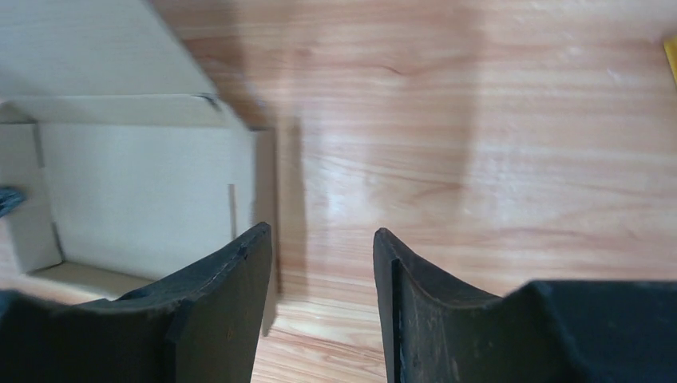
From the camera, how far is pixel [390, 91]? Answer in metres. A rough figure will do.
0.19

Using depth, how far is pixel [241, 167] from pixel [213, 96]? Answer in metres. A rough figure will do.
0.05

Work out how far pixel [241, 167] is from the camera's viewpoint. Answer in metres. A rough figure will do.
0.22

